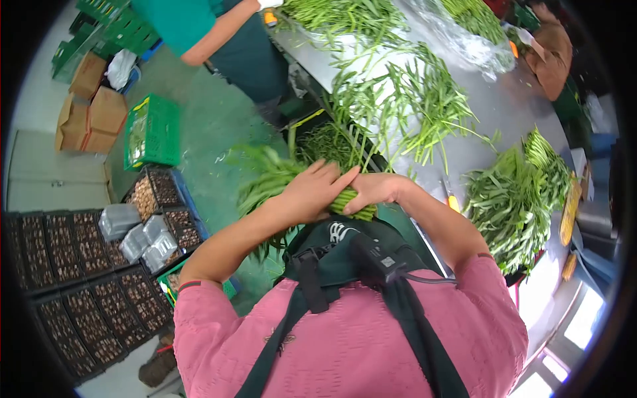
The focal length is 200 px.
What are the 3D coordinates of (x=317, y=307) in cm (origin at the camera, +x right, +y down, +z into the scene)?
(0.2, 13.1, 20.4)

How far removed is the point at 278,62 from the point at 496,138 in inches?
36.87

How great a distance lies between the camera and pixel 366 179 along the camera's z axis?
15.30 inches

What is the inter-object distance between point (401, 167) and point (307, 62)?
518 mm

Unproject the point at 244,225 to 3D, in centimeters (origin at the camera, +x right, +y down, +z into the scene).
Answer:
(-12.0, 5.6, 32.9)

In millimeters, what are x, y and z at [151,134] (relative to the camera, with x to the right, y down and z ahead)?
(-1353, -474, 1233)

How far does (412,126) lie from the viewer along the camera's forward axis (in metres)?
0.540

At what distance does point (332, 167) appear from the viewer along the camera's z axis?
46.1cm

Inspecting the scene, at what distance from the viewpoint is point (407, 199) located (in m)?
0.376

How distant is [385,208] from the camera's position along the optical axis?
130.8 cm

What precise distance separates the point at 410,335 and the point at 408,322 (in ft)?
0.049

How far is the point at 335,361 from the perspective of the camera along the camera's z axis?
0.460 ft

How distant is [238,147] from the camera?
1489 mm

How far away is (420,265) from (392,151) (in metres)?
0.339

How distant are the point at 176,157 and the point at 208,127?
438mm

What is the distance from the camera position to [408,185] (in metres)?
0.366

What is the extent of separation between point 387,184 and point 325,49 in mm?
504

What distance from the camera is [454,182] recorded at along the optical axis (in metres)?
0.506
